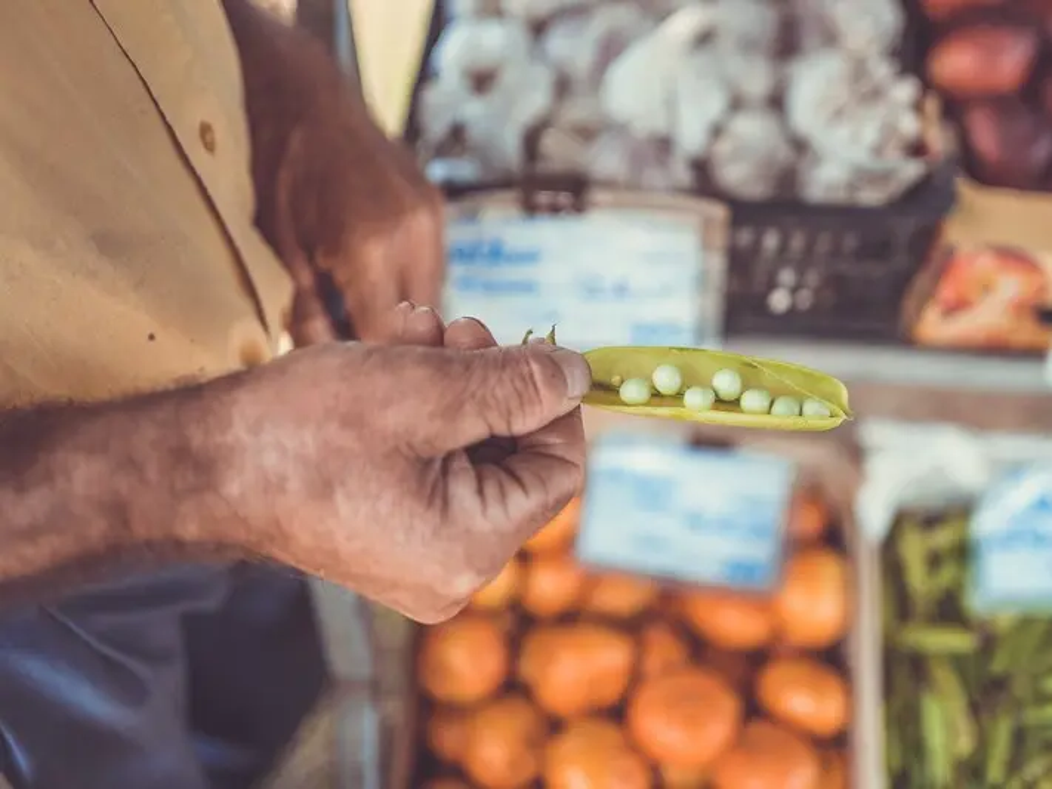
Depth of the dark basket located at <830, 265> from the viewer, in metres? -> Around 1.02 metres.
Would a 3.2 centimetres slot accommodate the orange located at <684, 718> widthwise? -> No.
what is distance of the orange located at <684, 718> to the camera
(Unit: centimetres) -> Around 104 centimetres.
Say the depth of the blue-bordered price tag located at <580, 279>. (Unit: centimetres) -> Around 103 centimetres.
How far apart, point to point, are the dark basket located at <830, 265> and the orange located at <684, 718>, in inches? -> Around 12 inches.
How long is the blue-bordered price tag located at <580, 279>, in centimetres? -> Around 17 centimetres.
